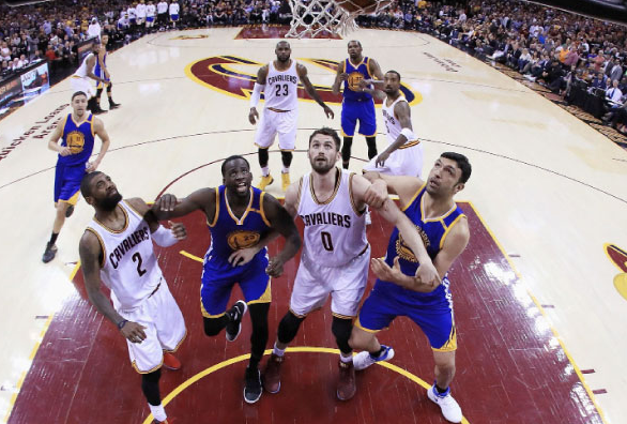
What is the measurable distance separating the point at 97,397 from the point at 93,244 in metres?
1.52

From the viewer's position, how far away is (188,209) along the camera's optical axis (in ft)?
11.7

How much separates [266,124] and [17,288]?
357 centimetres

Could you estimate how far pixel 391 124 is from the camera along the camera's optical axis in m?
5.93

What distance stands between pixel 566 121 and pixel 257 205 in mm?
9609

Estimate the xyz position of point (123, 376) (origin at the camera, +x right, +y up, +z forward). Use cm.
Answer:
(-155, -134, 413)

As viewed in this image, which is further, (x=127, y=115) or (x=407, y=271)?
(x=127, y=115)

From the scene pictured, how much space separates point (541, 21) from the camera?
61.5ft

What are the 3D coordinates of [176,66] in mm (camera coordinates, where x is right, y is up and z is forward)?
(-3932, 4141, 14534)

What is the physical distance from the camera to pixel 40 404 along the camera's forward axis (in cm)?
386

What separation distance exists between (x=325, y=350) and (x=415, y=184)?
175 cm

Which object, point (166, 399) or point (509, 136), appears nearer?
point (166, 399)

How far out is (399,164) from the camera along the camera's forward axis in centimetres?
574

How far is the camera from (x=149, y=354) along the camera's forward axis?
3252 mm

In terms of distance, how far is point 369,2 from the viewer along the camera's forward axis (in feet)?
8.85

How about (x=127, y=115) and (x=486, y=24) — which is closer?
(x=127, y=115)

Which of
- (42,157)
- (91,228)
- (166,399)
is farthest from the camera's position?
(42,157)

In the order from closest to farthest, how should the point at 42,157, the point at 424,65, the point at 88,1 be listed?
the point at 42,157, the point at 424,65, the point at 88,1

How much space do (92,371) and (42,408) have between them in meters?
0.46

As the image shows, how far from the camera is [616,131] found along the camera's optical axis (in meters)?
10.7

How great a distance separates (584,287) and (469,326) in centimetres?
158

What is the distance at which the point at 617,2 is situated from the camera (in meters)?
2.15

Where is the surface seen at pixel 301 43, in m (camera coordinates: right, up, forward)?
(-0.44, 5.88, 17.95)
